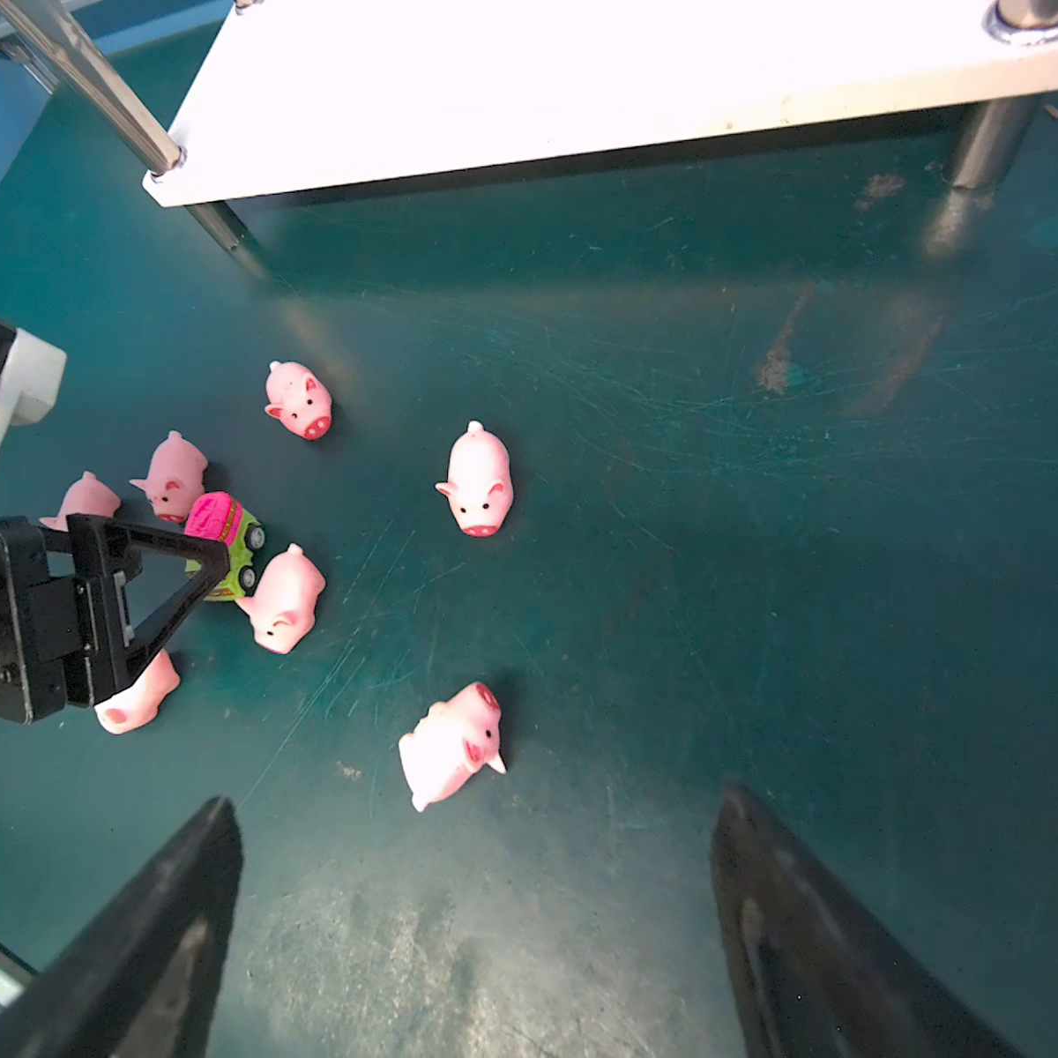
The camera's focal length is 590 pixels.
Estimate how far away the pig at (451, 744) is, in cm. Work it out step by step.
True size ≈ 4.2 cm
Edge pixels: (403, 767), (499, 723)
Apparent size = sqrt((499 - 403)^2 + (767 - 723)^2) = 106 px
Distance = focal length * true size / apparent size = 590 * 4.2 / 106 = 23.4 cm
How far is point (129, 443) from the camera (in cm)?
41.8
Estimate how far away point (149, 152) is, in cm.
38.8
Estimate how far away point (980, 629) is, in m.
0.210
